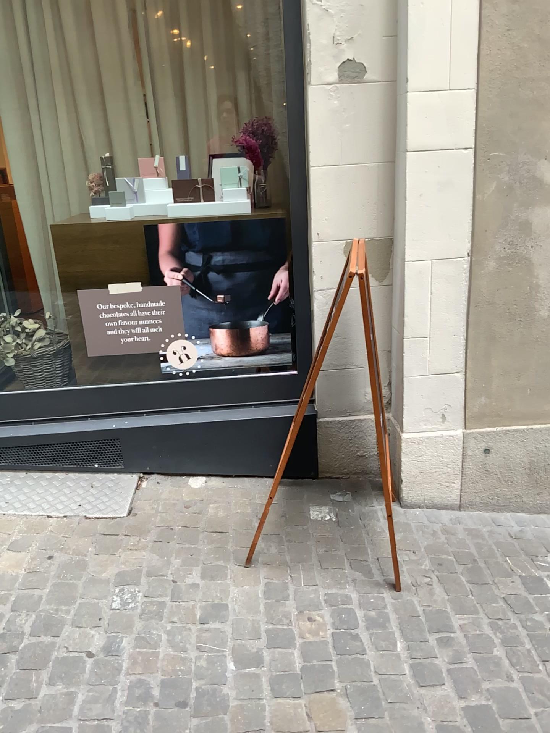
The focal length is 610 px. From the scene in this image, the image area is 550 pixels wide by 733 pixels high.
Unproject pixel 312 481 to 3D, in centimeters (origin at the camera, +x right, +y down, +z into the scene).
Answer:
(18, 57, 285)

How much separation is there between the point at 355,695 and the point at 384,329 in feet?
4.36

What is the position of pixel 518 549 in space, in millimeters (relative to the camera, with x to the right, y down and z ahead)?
(986, 771, 2453)

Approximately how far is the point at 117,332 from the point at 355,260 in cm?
117

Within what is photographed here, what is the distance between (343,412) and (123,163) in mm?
1667

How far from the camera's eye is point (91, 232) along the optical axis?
2615 mm

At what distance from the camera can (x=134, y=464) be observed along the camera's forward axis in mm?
2779

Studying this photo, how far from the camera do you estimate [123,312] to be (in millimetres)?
2639

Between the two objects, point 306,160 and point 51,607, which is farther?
point 306,160

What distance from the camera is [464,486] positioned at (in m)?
2.69

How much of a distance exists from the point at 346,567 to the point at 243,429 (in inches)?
31.2

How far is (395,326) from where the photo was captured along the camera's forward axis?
2473mm

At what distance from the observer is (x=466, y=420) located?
8.54 feet

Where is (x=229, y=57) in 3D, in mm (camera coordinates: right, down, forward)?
(-211, -1426, 2881)

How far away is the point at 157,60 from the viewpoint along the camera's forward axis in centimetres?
287

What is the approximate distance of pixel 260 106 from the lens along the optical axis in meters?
2.85

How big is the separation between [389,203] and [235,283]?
72 centimetres

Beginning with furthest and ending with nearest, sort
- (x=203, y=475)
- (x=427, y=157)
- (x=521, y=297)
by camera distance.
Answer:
(x=203, y=475)
(x=521, y=297)
(x=427, y=157)

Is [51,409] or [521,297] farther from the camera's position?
[51,409]

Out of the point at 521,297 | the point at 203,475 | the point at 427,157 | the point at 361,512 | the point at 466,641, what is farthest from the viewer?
the point at 203,475

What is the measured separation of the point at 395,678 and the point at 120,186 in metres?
2.35

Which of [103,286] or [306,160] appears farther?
[103,286]

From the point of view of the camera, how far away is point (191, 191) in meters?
2.82
